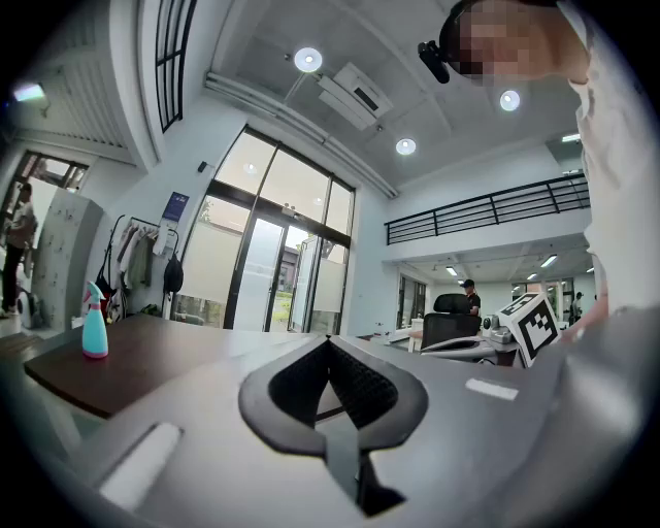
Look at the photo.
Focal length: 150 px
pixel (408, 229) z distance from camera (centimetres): 420
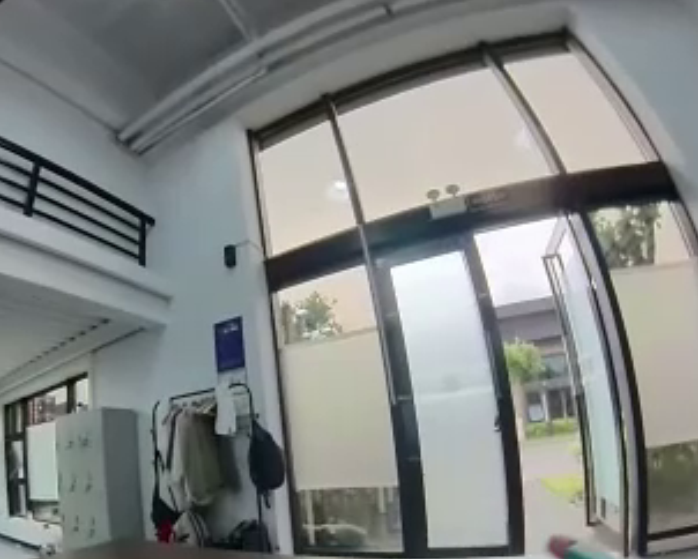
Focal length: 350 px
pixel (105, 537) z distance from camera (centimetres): 190
